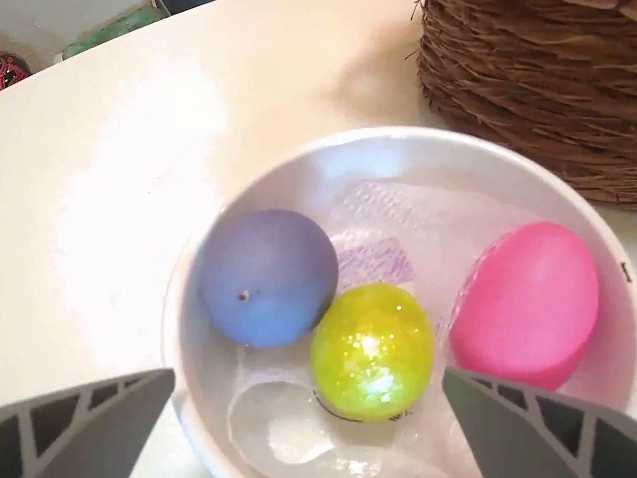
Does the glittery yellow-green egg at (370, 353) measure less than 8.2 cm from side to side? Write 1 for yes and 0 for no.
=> 1
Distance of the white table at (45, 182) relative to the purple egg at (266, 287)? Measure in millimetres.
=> 178 mm
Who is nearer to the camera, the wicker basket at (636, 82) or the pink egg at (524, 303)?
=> the pink egg
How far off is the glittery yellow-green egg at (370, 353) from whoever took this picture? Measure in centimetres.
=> 13.2 cm
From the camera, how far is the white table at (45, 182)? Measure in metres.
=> 0.258 m
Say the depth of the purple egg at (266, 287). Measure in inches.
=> 5.5 in
